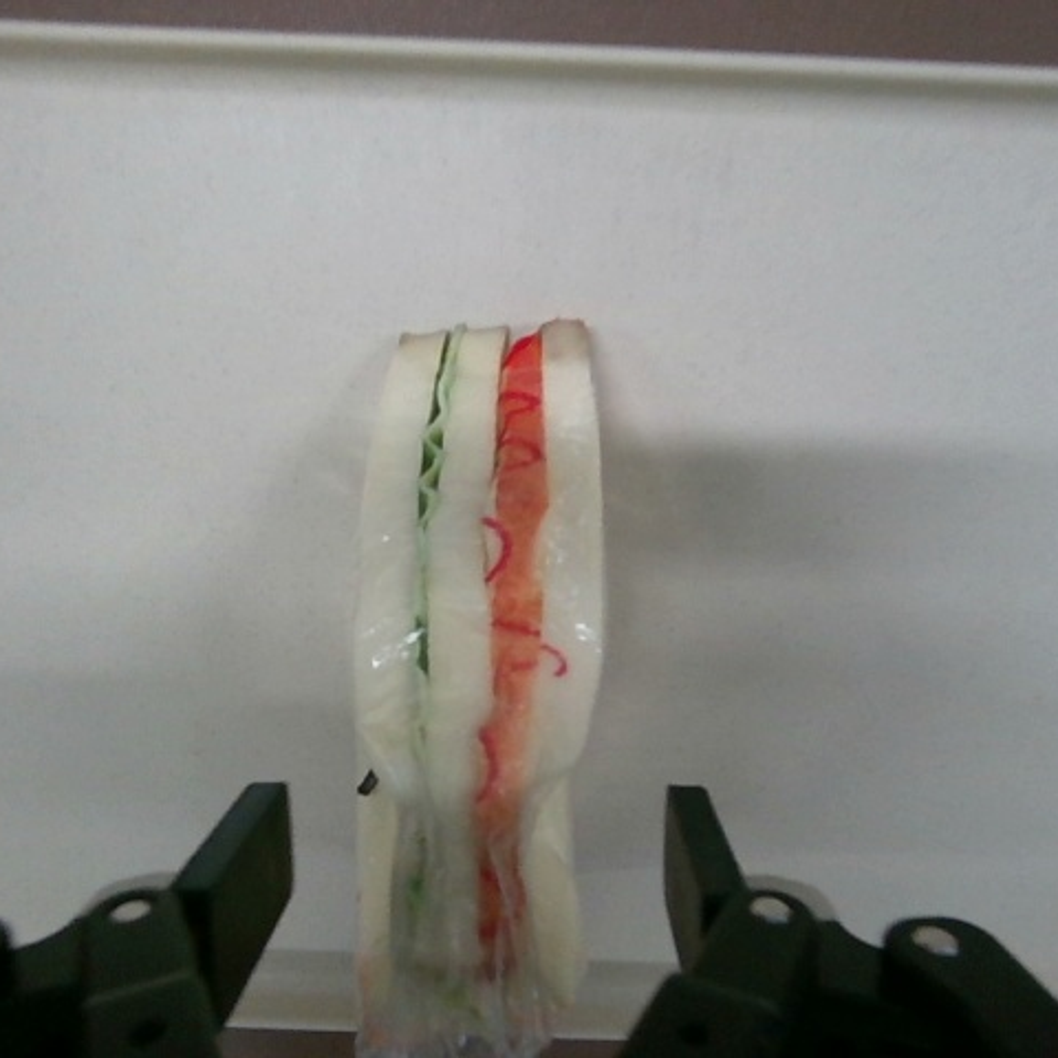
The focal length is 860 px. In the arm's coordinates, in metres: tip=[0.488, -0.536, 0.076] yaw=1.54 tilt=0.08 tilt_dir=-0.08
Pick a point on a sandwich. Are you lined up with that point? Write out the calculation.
Sandwich: pixel (481, 662)
Going straight down, the gripper lands at: (482, 814)
Gap right in the image ≈ 0.001 m
Gap up in the image ≈ 0.030 m
Image right, in the arm's axes = (cos(yaw), sin(yaw)) = (cos(1.54), sin(1.54)) = (0.031, 1.000)
Image up, in the arm's axes = (-sin(yaw), cos(yaw)) = (-1.000, 0.031)
Move = gap right × image right + gap up × image up = 0.001 × (0.031, 1.000) + 0.030 × (-1.000, 0.031) = (-0.030, 0.002) m
Goal = tip + move = (0.488, -0.536) + (-0.030, 0.002) = (0.458, -0.534) m
Length of the move = √((-0.030)² + 0.002²) = 0.030 m
Lined up (within 0.02 m)? 0.030 ≥ 0.02, so no
